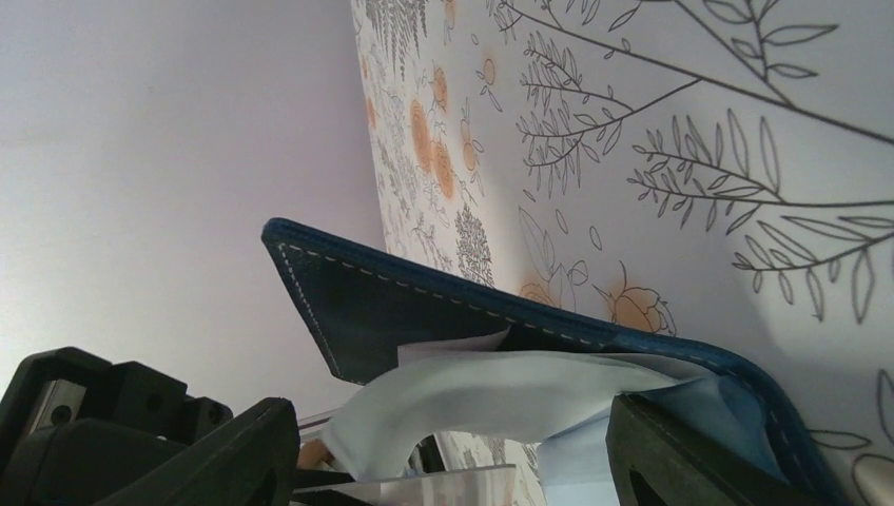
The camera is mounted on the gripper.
To aim the arm at the card holder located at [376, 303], jog it 16 mm left and 27 mm up.
The picture puts the card holder at a depth of 86 mm.
